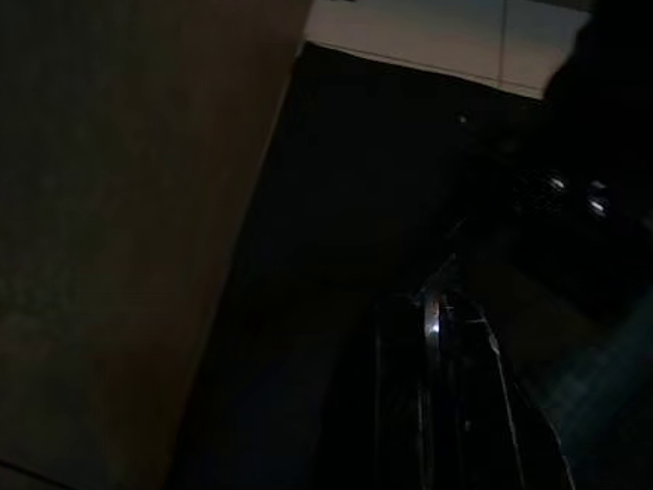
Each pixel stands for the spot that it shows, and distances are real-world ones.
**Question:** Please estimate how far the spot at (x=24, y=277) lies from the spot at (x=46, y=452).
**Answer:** 13.5 cm

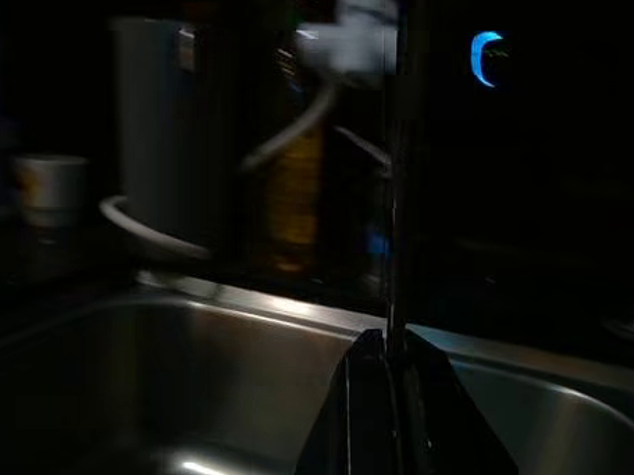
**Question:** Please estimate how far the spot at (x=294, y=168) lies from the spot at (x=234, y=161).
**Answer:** 6.7 cm

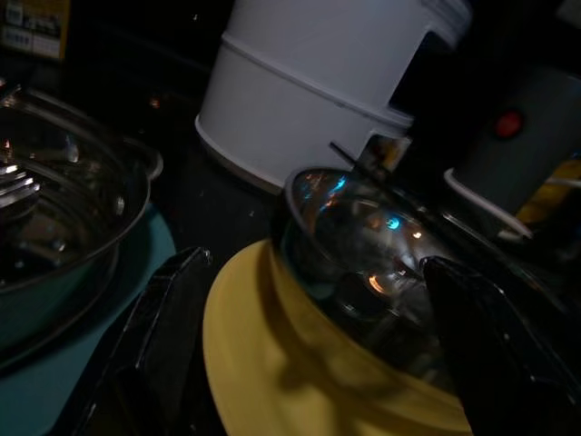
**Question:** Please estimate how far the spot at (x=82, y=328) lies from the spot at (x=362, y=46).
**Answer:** 28.8 cm

